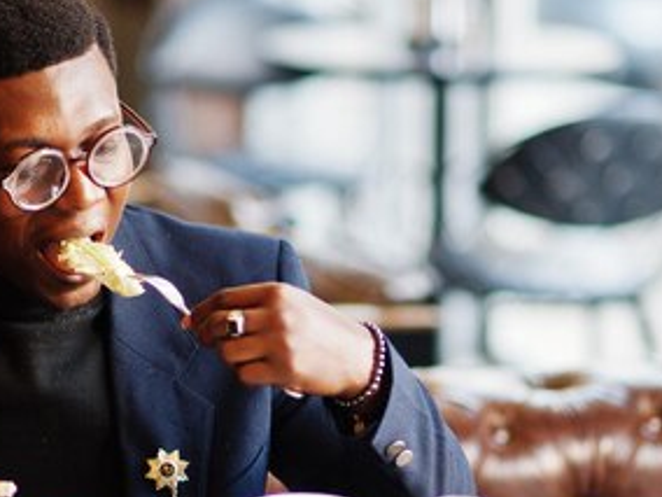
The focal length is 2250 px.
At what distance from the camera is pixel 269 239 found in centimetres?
249

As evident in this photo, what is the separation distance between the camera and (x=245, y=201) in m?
5.25

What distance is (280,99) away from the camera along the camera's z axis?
8.98 meters

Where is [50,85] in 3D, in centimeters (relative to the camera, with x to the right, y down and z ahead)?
(-27, -16, 219)

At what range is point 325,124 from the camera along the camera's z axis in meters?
8.78

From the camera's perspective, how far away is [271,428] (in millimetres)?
2458

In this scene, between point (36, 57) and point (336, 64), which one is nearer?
point (36, 57)

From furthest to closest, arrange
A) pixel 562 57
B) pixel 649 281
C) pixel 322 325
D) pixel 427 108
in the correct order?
1. pixel 427 108
2. pixel 562 57
3. pixel 649 281
4. pixel 322 325

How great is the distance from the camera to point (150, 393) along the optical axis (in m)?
2.36

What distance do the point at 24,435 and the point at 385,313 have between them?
1.73m

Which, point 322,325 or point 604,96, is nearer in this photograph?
point 322,325

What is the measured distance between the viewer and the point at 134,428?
235 centimetres

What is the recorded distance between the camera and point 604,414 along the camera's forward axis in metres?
3.18

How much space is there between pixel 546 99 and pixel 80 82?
17.3ft

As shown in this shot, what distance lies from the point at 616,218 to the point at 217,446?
3.09 metres

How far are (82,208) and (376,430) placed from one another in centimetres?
37

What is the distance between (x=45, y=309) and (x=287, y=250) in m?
0.30

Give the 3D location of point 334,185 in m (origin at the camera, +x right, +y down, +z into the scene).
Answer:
(0.01, -0.19, 6.65)

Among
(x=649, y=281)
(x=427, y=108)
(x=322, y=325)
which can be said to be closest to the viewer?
(x=322, y=325)

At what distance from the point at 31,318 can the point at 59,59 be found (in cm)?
30

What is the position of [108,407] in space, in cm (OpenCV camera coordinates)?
(-23, 17, 236)

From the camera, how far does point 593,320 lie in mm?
6118
